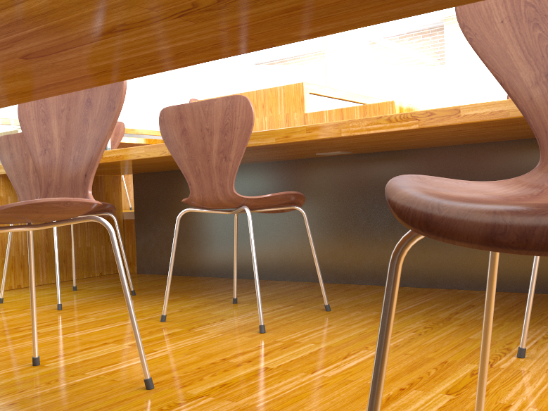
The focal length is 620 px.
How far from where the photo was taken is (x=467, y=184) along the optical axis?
752mm

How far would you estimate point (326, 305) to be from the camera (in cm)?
208

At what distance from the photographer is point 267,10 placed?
1.88ft

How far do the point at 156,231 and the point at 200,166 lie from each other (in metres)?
1.53

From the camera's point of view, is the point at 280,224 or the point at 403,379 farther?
the point at 280,224

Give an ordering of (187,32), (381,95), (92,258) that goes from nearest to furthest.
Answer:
(187,32), (92,258), (381,95)

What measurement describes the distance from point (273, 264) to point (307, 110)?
784mm

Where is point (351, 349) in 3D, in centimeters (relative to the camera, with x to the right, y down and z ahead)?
(19, 36, 155)

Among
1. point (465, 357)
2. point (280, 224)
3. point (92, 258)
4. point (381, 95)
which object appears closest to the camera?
point (465, 357)

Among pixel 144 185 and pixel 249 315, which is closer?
pixel 249 315

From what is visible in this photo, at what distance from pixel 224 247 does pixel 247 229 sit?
18 cm

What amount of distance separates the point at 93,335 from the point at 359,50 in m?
4.42

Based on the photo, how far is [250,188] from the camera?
2.99 meters

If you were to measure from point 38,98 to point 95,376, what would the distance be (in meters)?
0.71

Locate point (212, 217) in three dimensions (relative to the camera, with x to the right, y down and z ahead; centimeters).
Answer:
(-31, 6, 314)

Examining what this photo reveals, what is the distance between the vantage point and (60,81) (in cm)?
85

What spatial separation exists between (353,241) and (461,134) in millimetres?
845

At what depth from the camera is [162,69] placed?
80 centimetres

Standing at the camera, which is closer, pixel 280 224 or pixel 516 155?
pixel 516 155

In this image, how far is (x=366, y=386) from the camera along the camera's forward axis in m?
1.25

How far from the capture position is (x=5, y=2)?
521mm

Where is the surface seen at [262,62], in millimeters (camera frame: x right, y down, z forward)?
(-169, -2037, 8869)

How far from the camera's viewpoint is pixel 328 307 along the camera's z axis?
208 cm
